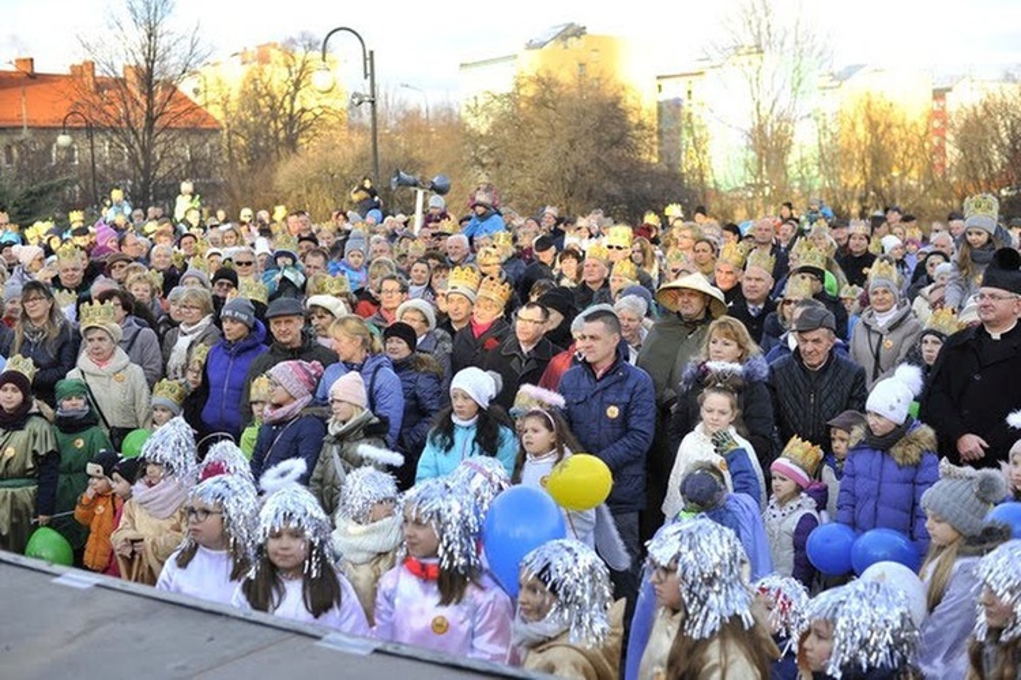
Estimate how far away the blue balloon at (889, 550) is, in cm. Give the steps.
Edges: (850, 553), (917, 548)
Physical span ≈ 31.0 cm
Span in the image = √((917 - 850)² + (553 - 548)²) = 67 px
Focal length ≈ 1290 px
Depth = focal length × physical span / span in the image = 1290 × 31.0 / 67 = 596.9 cm
